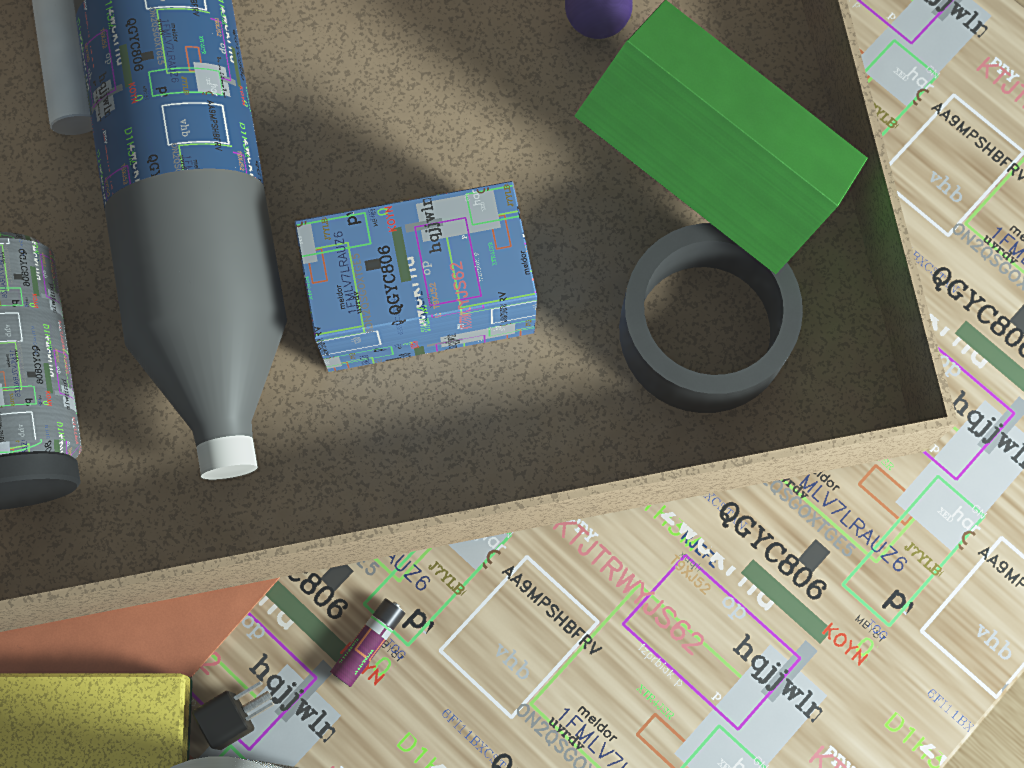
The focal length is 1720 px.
is the block at (721, 137) closer than 0.6 metres to the camera Nope.
What distance separates the box at (417, 276) from the camera in metres? Approximately 0.91 metres.
What is the distance between the camera and the charger at (229, 717) in metres? Approximately 0.91 metres.
The bottle at (185, 212) is how far from the camera in metres? Approximately 0.91 metres.
Find the distance between pixel (142, 425) and the camera. Answer in metres. Approximately 0.97 metres.
Now find how far the charger at (229, 717) is from the block at (721, 137). Answer in metres. Approximately 0.40 metres.
